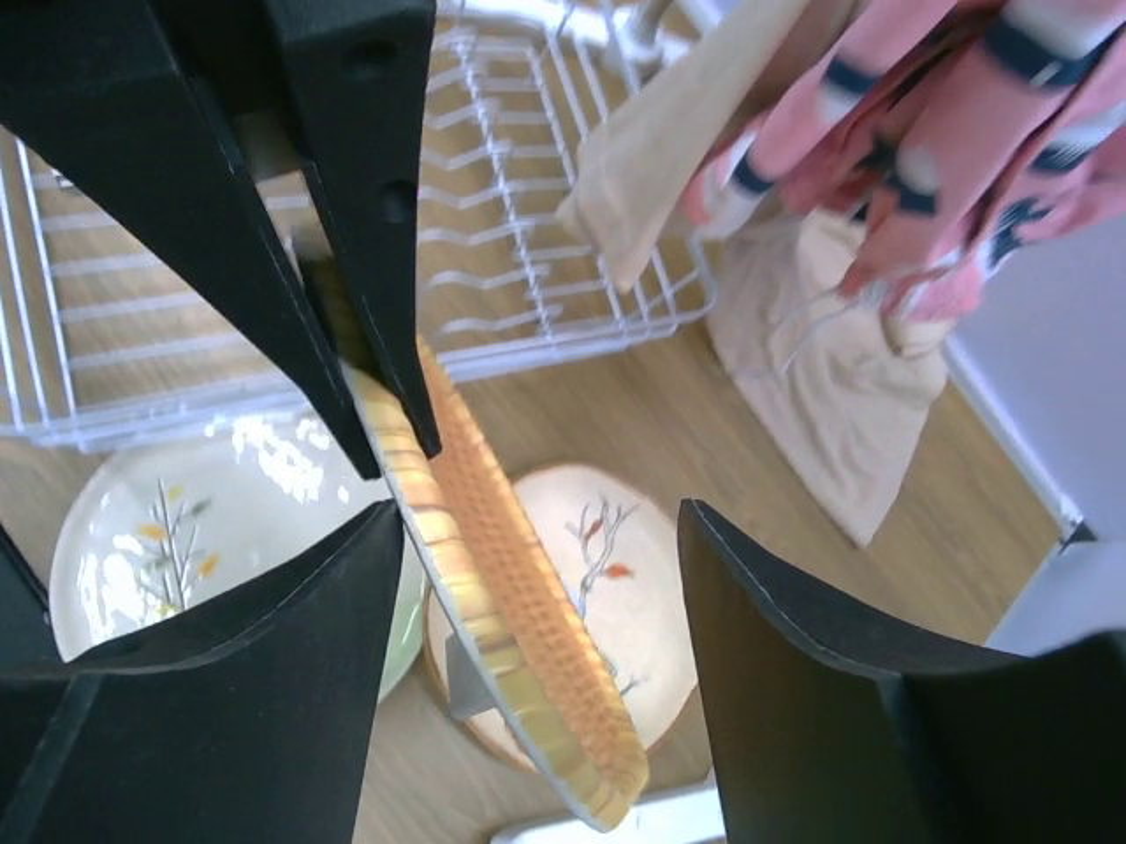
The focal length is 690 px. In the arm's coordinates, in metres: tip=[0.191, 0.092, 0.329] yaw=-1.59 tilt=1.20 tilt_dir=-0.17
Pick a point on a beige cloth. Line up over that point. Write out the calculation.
Beige cloth: at (639, 159)
Where the gripper would land: (477, 548)
Error right in the picture ≈ 0.080 m
Error up in the picture ≈ 0.186 m
Picture right, in the arm's axes = (cos(yaw), sin(yaw)) = (cos(-1.59), sin(-1.59)) = (-0.019, -1.000)
Picture up, in the arm's axes = (-sin(yaw), cos(yaw)) = (1.000, -0.019)
Move = error right * picture right + error up * picture up = 0.080 * (-0.019, -1.000) + 0.186 * (1.000, -0.019) = (0.184, -0.084) m
New position = tip + move = (0.191, 0.092) + (0.184, -0.084) = (0.375, 0.008) m
Length of the move = sqrt(0.184^2 + (-0.084)^2) = 0.202 m
Lined up already (within 0.02 m)? 0.202 >= 0.02, so no
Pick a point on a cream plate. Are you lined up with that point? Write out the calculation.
Cream plate: at (173, 523)
Where the gripper would land: (477, 548)
Error right in the picture ≈ -0.121 m
Error up in the picture ≈ 0.040 m
Picture right, in the arm's axes = (cos(yaw), sin(yaw)) = (cos(-1.59), sin(-1.59)) = (-0.019, -1.000)
Picture up, in the arm's axes = (-sin(yaw), cos(yaw)) = (1.000, -0.019)
Move = error right * picture right + error up * picture up = -0.121 * (-0.019, -1.000) + 0.040 * (1.000, -0.019) = (0.042, 0.120) m
New position = tip + move = (0.191, 0.092) + (0.042, 0.120) = (0.233, 0.212) m
Length of the move = sqrt(0.042^2 + 0.120^2) = 0.127 m
Lined up (within 0.02 m)? 0.127 >= 0.02, so no
